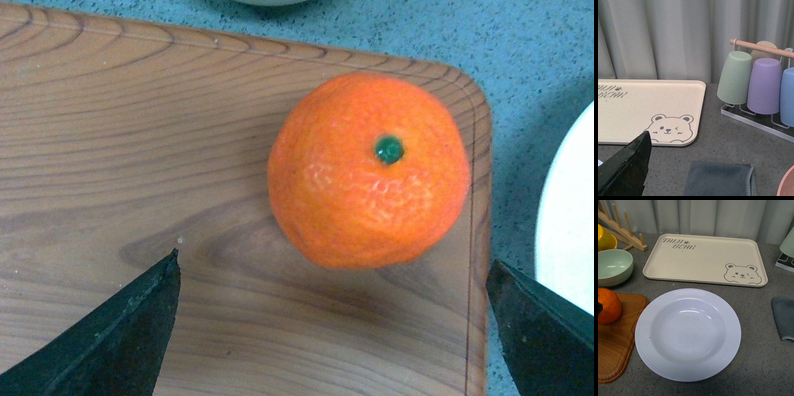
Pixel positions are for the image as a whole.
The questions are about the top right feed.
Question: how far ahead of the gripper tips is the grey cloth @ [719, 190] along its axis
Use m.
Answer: 0.160 metres.

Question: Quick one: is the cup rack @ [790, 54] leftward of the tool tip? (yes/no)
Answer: No.

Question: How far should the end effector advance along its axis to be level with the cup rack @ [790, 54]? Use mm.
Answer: 365 millimetres.

